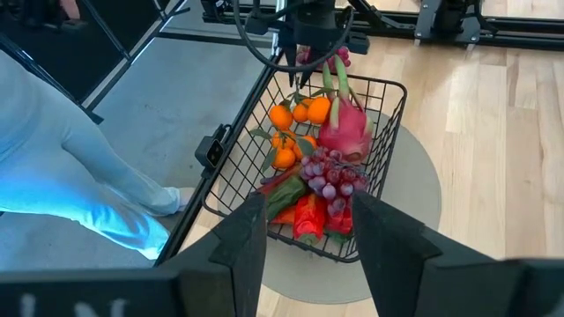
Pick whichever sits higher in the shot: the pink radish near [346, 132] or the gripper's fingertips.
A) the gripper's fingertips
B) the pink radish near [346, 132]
B
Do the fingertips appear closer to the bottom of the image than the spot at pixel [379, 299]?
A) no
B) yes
A
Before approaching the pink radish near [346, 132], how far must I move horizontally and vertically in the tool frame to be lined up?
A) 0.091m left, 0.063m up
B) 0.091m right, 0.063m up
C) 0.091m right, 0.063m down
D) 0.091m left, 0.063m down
C
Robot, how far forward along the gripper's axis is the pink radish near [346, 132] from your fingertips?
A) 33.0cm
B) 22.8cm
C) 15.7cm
A
